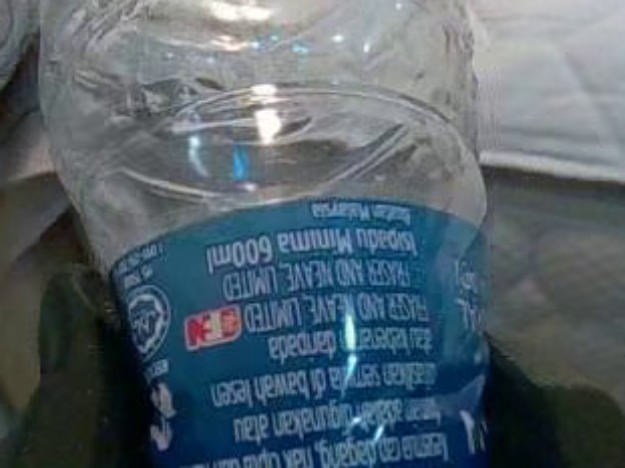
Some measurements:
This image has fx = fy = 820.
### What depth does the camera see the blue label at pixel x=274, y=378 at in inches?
The camera's distance to the blue label at pixel x=274, y=378 comes out to 2.8 inches.

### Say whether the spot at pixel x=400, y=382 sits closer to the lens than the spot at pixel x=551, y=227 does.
yep

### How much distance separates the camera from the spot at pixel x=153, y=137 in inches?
Looking through the camera, the spot at pixel x=153, y=137 is about 3.4 inches away.

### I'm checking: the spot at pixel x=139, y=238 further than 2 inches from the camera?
yep

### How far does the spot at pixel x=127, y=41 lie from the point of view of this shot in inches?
The camera depth at the spot at pixel x=127, y=41 is 3.6 inches.

